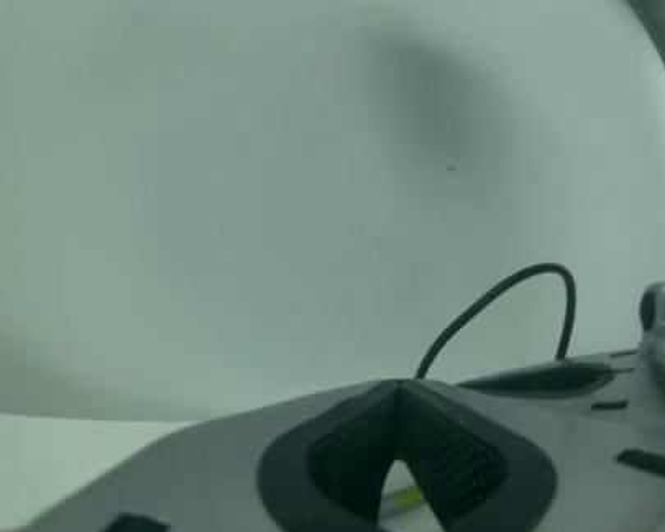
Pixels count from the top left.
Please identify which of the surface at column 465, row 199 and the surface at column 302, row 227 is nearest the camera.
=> surface at column 302, row 227
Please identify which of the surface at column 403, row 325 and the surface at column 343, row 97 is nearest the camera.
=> surface at column 343, row 97
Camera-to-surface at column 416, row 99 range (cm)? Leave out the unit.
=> 19.0
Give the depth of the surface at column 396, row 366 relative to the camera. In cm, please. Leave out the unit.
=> 22.1
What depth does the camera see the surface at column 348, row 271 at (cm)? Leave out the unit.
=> 19.4
